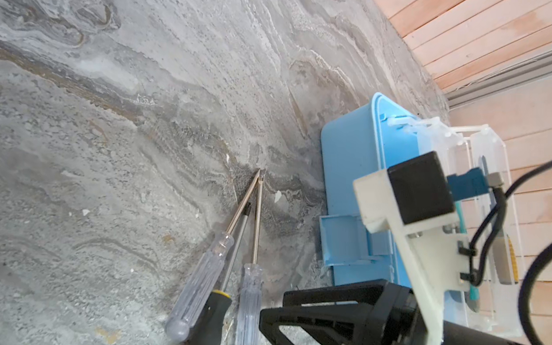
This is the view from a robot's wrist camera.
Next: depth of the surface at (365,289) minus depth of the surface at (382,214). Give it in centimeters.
4.0 centimeters

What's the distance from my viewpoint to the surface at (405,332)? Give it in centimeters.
15.1 centimeters

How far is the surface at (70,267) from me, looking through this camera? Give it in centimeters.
15.5 centimeters

